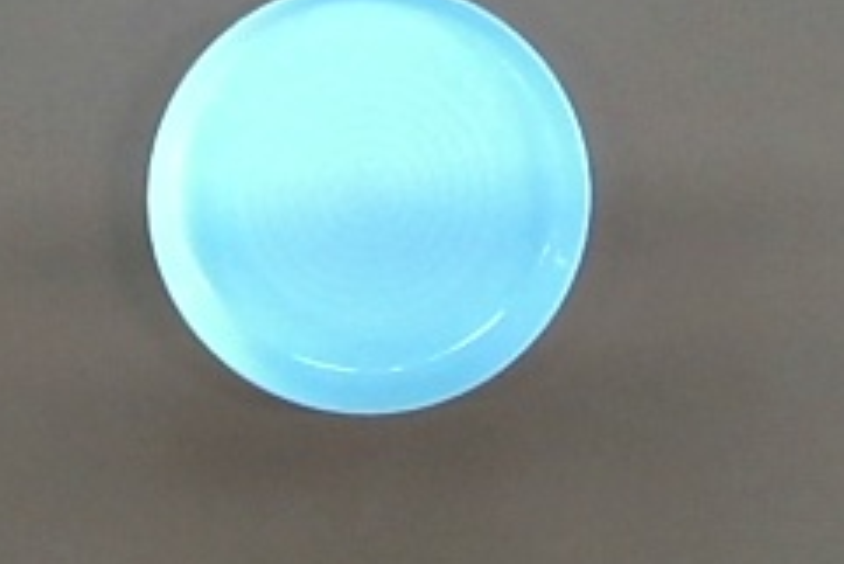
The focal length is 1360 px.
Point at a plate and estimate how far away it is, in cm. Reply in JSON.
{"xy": [369, 176], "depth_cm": 58.1}
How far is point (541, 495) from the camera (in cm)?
60.7
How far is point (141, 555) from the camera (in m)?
0.61
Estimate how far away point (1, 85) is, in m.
0.58
